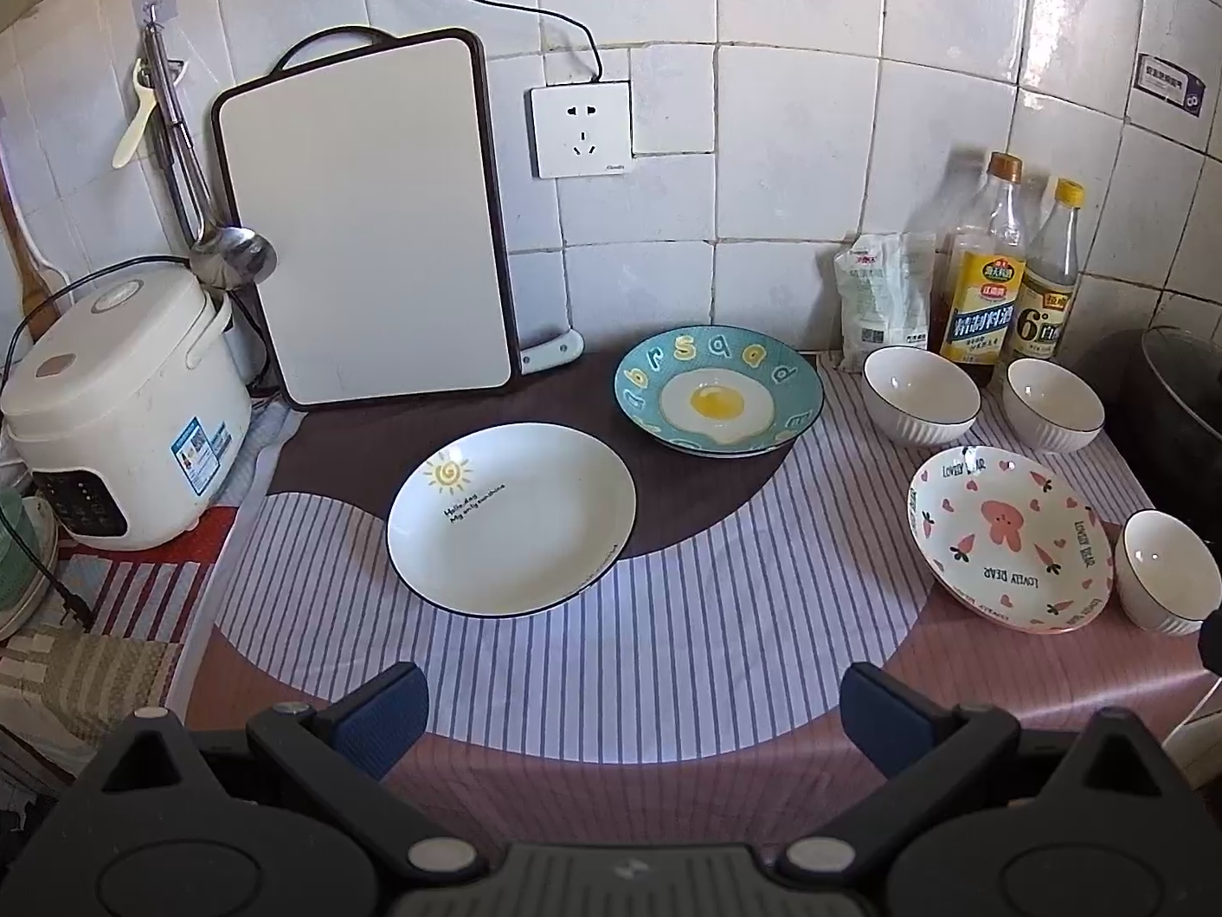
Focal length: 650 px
Estimate the distance from the camera to the pink rabbit plate located at <1008, 537>. Measure in mm. Estimated at 476 mm.
I'm about to grab the white sun plate located at <511, 518>. How wide is it? Measure in mm. 196 mm wide.
Work out how far the teal fried-egg plate located at <717, 401> is from the rice cooker located at <123, 408>. Measure in mm. About 541 mm, straight-line.
In terms of depth, which comes first from the camera: the rice cooker located at <123, 408> or the cutting board located at <369, 242>? Looks like the rice cooker.
